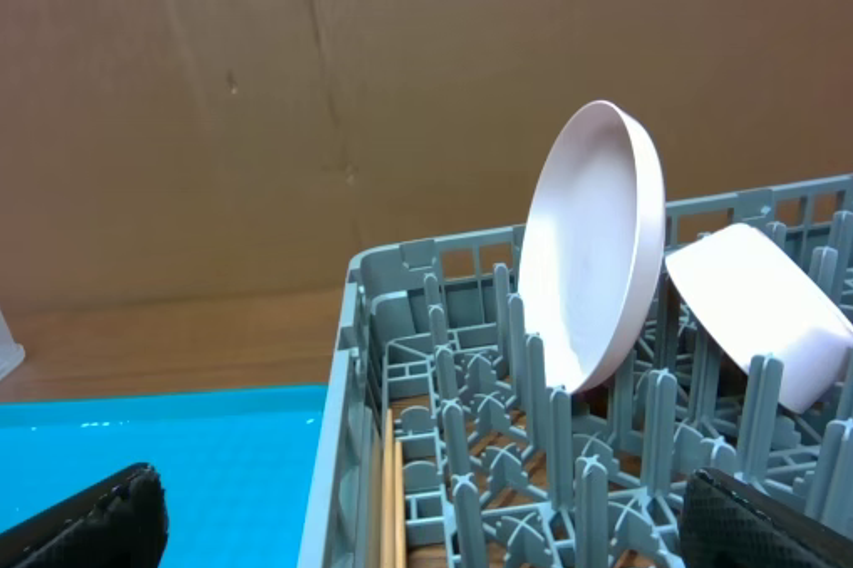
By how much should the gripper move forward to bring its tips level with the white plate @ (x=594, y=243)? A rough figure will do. Approx. 28 centimeters.
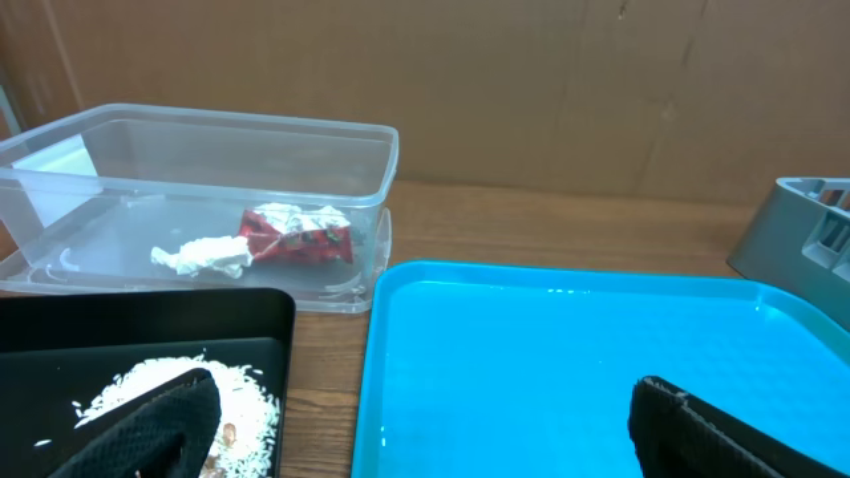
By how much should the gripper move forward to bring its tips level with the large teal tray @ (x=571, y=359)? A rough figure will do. Approx. 19 centimeters.
